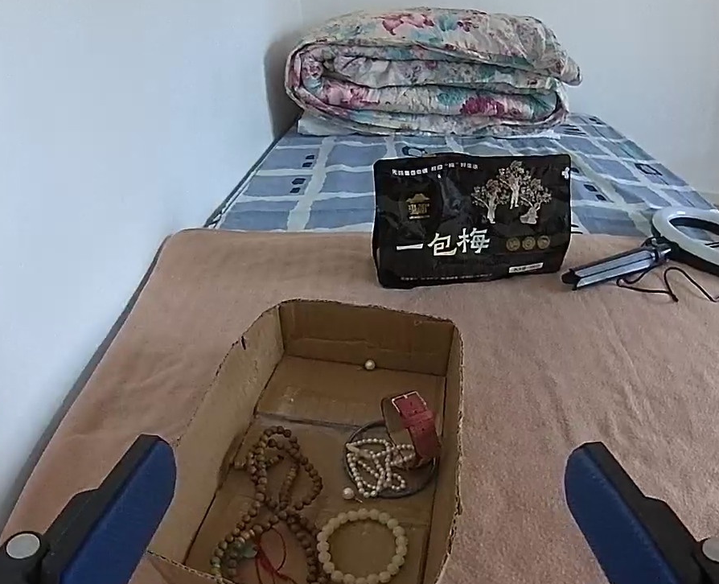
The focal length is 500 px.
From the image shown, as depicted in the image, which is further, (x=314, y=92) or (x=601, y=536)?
(x=314, y=92)

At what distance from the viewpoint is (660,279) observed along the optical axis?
579mm

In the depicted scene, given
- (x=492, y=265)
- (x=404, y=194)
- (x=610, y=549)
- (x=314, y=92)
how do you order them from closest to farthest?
1. (x=610, y=549)
2. (x=404, y=194)
3. (x=492, y=265)
4. (x=314, y=92)

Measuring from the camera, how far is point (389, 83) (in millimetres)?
1141

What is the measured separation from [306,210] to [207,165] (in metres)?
0.19

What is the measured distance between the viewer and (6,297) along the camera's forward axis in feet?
1.14

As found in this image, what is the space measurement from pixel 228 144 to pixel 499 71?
681mm

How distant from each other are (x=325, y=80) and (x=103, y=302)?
0.84 m

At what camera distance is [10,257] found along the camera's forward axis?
1.162ft

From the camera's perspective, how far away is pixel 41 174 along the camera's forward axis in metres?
0.39

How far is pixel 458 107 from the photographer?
1.16 meters

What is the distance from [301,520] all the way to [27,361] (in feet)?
0.93

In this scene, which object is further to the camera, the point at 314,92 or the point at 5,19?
the point at 314,92

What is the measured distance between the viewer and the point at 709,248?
1.933 ft

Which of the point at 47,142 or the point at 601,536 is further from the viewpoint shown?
the point at 47,142

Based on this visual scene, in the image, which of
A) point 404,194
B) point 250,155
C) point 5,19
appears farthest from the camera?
point 250,155

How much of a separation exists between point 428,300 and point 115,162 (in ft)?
1.31

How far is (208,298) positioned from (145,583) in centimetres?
34.6

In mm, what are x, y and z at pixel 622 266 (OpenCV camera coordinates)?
(334, -34, 570)

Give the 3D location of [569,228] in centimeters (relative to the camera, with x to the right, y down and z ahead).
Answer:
(25.1, -7.7, 55.7)

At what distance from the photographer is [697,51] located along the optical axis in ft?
4.54

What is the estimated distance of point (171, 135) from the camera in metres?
0.66

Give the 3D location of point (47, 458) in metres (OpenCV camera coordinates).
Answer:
(-0.269, 0.141, 0.348)
